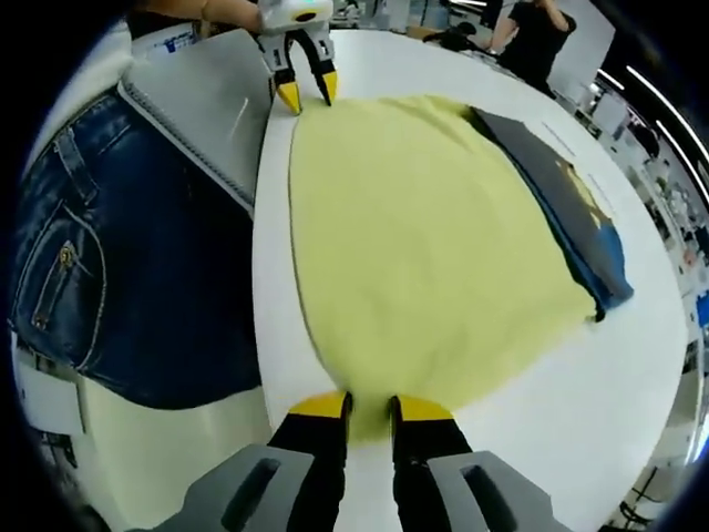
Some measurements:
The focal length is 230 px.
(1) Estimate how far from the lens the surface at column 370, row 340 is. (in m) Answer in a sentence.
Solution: From where the picture was taken, the surface at column 370, row 340 is about 0.132 metres away.
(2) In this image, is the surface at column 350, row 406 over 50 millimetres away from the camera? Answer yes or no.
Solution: yes
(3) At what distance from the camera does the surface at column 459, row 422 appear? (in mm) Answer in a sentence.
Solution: From the lens, the surface at column 459, row 422 is about 113 millimetres away.
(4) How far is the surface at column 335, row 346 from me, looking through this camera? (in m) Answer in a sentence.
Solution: Looking through the camera, the surface at column 335, row 346 is about 0.130 metres away.
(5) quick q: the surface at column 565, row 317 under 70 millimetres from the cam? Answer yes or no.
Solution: no
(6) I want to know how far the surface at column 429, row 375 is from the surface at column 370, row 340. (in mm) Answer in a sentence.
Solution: The surface at column 429, row 375 and the surface at column 370, row 340 are 39 millimetres apart.
